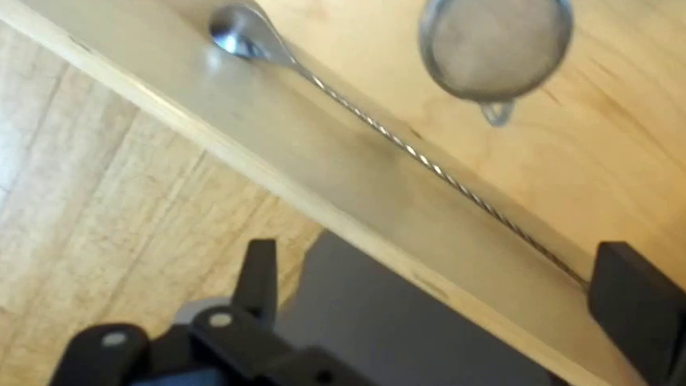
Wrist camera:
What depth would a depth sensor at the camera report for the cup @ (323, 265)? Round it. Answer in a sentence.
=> I can't spot any cup.
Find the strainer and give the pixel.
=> (497, 31)
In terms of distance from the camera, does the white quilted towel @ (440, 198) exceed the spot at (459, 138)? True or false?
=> No white quilted towel in view, so I can't say.
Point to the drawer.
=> (286, 183)
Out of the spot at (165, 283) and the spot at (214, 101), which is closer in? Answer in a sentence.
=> The spot at (214, 101) sits closer.
